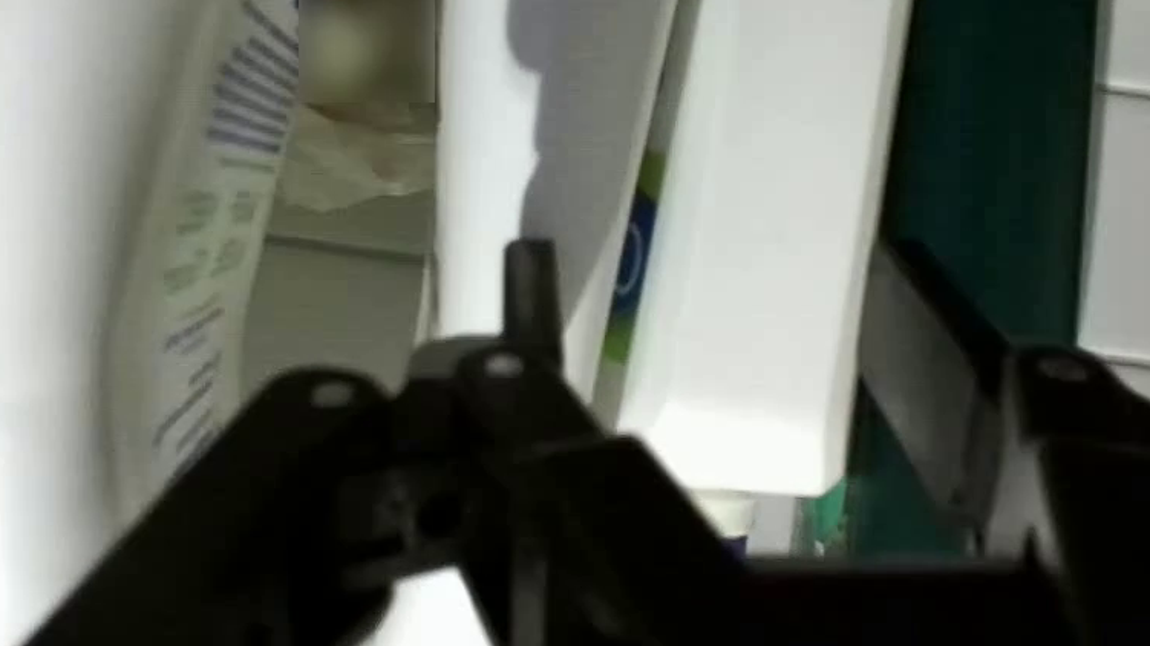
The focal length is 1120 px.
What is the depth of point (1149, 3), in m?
0.298
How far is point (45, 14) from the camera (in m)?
0.117
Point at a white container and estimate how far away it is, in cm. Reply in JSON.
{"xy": [795, 13], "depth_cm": 21.2}
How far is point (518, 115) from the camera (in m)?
0.171
